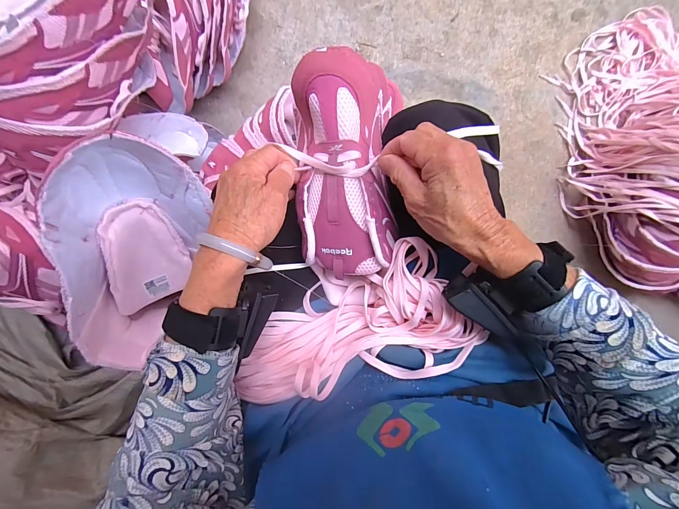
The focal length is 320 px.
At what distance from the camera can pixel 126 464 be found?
0.223m

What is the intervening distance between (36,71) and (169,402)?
17.09 inches

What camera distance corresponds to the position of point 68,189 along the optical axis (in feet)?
0.766

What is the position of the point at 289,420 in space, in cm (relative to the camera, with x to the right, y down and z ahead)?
(-5.1, 17.2, 32.8)

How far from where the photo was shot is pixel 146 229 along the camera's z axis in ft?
1.000

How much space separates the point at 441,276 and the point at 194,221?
0.256m

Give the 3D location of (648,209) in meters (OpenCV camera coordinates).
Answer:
(0.561, -0.081, 0.574)

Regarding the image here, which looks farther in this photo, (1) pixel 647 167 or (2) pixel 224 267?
(1) pixel 647 167

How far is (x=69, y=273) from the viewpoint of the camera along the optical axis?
0.789 feet

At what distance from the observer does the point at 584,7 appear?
71.6 cm

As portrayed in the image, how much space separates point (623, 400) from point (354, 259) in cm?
23.8

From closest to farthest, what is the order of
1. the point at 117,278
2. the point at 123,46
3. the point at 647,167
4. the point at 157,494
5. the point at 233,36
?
1. the point at 157,494
2. the point at 117,278
3. the point at 123,46
4. the point at 647,167
5. the point at 233,36

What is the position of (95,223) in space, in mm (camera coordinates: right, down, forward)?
(-202, -26, 262)

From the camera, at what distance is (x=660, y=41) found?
2.267 ft

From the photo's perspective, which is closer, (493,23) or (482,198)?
(482,198)

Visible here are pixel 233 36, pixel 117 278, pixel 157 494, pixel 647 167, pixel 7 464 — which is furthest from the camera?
pixel 233 36

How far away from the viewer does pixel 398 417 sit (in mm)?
253

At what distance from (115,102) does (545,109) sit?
84.6cm

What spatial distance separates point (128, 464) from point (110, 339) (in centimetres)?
14.8

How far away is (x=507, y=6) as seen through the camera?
0.717 metres

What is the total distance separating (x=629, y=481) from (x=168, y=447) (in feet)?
0.968

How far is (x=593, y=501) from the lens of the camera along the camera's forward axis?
0.552ft

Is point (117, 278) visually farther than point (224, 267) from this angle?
Yes
